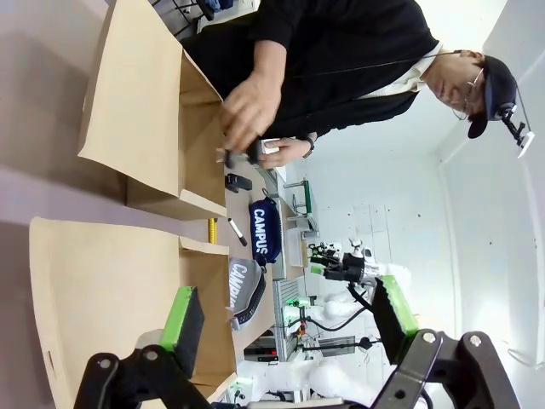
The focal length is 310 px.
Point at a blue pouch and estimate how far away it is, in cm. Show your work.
Pixel: (266, 230)
Edges: (263, 200), (268, 262)
Apparent span = √((268 − 263)² + (262 − 200)²) = 62 px
Physical span ≈ 21.1 cm
Distance = focal length × physical span / apparent span = 310 × 21.1 / 62 = 105.5 cm
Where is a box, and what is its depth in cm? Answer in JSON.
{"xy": [106, 280], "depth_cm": 26.0}
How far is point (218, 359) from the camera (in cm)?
51.0
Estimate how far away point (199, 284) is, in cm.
55.0
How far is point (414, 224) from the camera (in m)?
3.522
